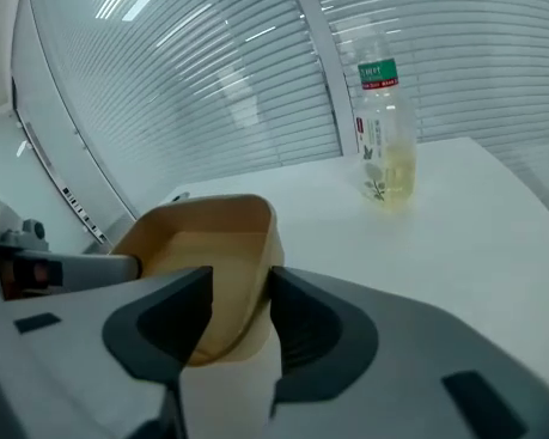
### What's the camera depth reading for the container near (201, 241) (metres)? (Use "skip" if it's out of view.)
Roughly 0.157 meters.

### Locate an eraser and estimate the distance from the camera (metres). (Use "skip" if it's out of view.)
skip

